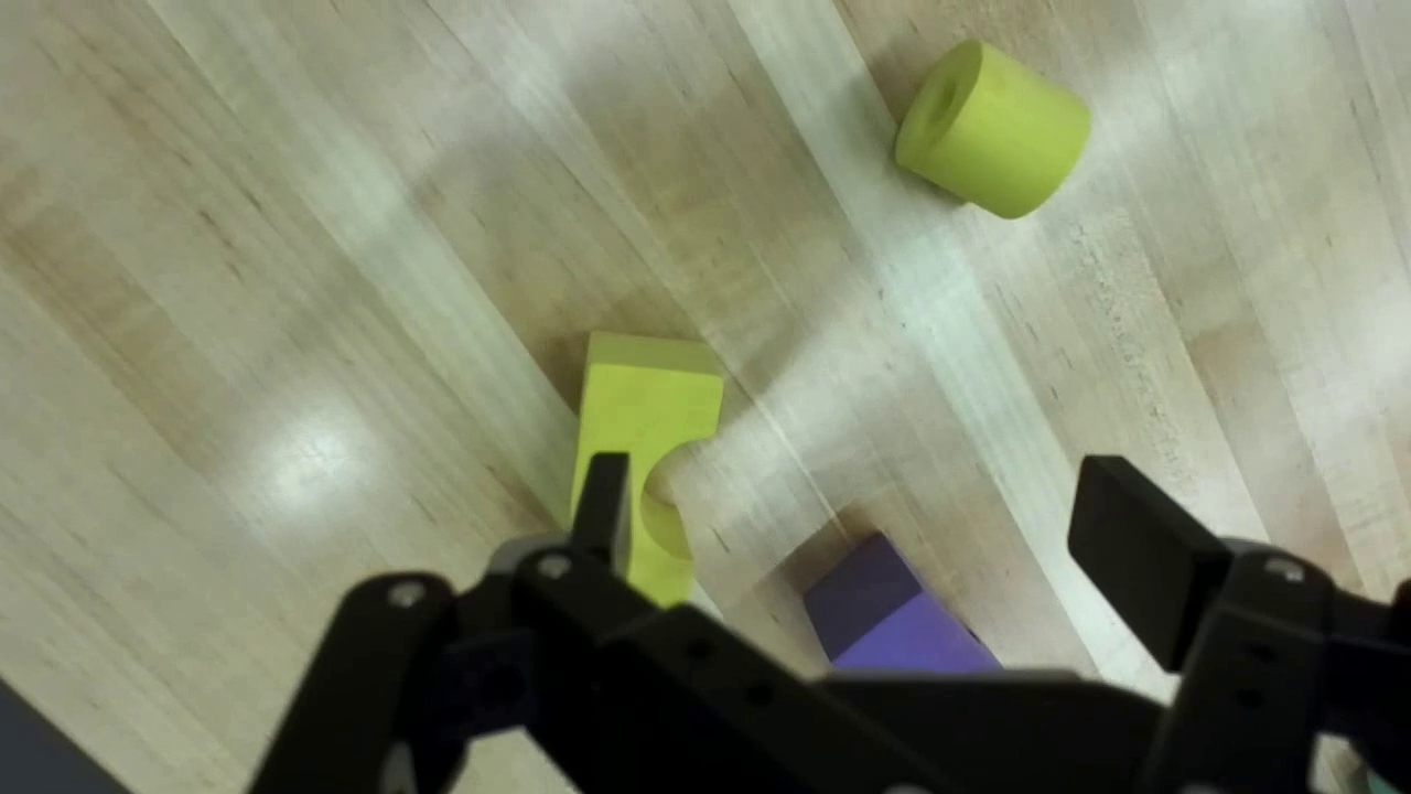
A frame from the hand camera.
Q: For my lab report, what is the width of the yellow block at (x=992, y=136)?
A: I'd put it at 4.7 cm.
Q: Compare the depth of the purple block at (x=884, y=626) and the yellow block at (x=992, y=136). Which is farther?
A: It would be the purple block.
